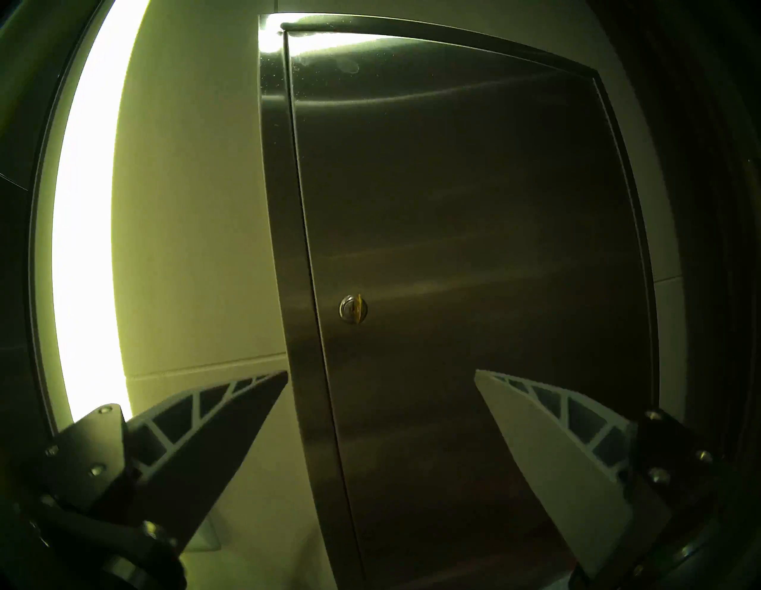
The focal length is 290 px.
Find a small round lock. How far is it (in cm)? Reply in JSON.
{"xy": [352, 310], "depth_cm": 21.9}
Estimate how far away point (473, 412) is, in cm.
24.1
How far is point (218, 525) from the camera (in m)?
0.192
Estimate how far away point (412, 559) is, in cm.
22.4
